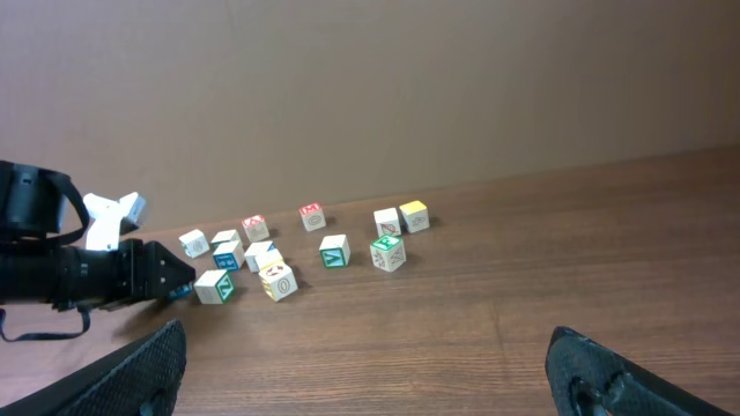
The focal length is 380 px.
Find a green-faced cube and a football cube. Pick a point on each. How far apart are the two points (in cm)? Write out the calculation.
Green-faced cube: at (386, 249), depth ≈ 43.1 cm
Football cube: at (227, 254), depth ≈ 50.2 cm
Difference in the image plane ≈ 21.0 cm
Depth difference = 50.2 − 43.1 = 7.1 cm
Total distance = √(difference in the image plane² + depth difference²) = √(21.0² + 7.1²) = 22.2 cm
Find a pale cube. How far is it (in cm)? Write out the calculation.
Location: (214, 284)
Edges: (214, 270), (214, 303)
Apparent span = 303 − 270 = 33 px
True span ≈ 3.8 cm
Depth = focal length × true span ÷ apparent span = 380 × 3.8 ÷ 33 = 43.8 cm
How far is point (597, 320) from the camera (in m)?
0.32
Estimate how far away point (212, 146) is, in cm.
62.2
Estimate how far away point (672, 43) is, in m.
0.50
